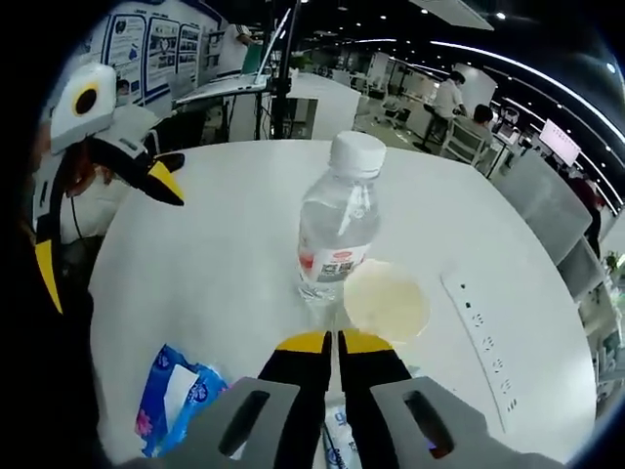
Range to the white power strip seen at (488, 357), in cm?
roughly 20.3 centimeters
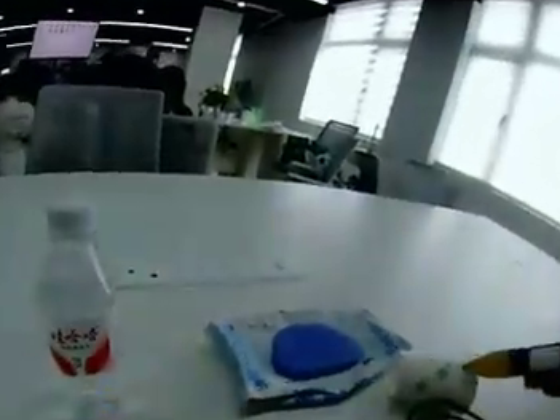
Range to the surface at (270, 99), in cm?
roughly 573.9 centimeters
